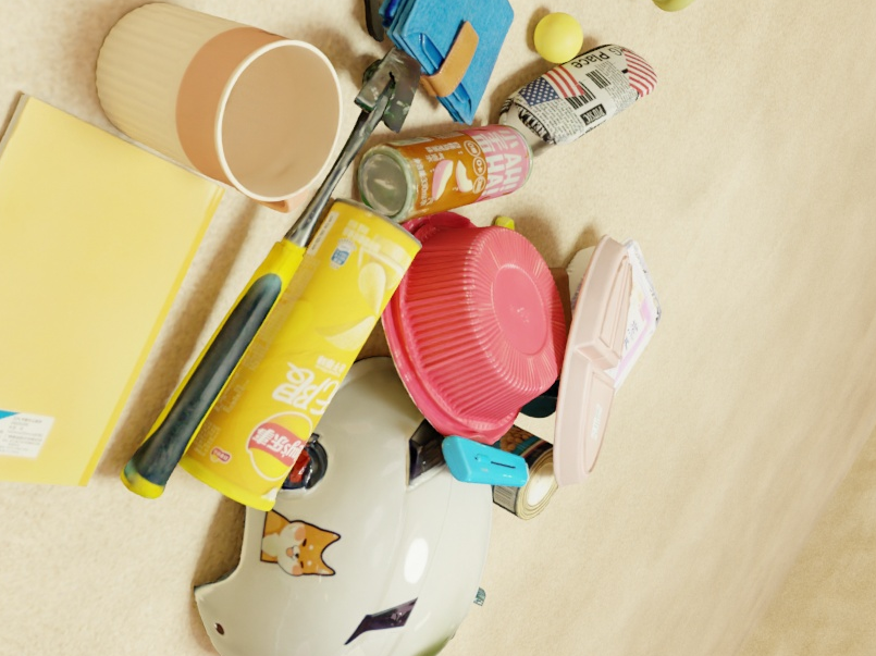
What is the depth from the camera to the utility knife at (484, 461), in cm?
78.3
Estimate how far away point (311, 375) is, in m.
0.65
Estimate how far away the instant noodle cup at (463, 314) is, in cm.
78.4
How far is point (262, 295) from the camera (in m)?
0.61
